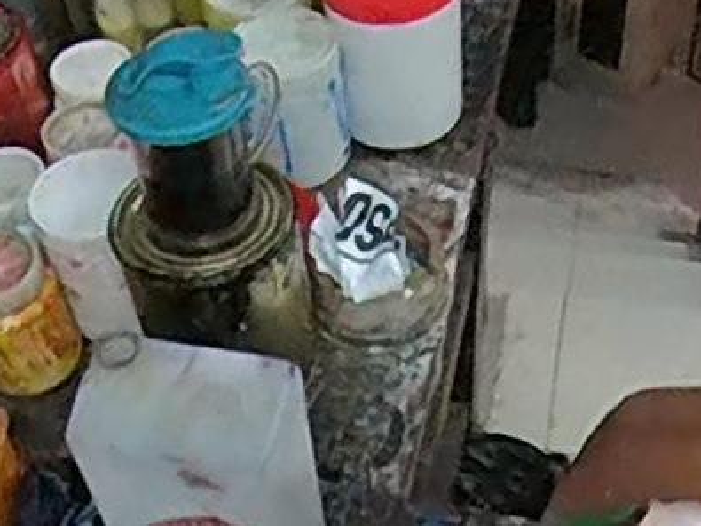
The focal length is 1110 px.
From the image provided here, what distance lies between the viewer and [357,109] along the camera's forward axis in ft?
2.832

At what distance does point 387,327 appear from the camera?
741 mm

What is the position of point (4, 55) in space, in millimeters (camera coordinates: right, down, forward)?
(-236, -141, 760)

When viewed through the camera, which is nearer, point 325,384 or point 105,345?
point 105,345

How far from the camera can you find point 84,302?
74.2cm

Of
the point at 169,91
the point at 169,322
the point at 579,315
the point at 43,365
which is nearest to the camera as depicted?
the point at 169,91

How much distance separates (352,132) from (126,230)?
281mm

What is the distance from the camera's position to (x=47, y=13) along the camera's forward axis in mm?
959

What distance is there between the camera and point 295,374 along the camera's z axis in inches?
20.03

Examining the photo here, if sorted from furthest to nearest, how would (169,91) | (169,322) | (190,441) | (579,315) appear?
(579,315) > (169,322) > (169,91) > (190,441)

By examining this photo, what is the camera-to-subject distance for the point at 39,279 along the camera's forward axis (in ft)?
2.267

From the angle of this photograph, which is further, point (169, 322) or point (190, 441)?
point (169, 322)

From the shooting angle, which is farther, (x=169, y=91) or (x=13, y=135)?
(x=13, y=135)

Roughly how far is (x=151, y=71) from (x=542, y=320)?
1361mm

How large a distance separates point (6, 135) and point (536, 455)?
36.68 inches

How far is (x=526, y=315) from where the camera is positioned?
6.039ft

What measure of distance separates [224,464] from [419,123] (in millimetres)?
449

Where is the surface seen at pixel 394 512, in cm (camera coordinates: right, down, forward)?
(2.7, 14.9, 66.5)

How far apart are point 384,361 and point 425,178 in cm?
17.1

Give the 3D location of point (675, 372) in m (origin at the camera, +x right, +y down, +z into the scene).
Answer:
(0.532, 0.179, 1.823)

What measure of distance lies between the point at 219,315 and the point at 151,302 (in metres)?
0.042

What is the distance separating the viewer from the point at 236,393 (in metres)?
0.476

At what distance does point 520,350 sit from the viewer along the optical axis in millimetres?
1808
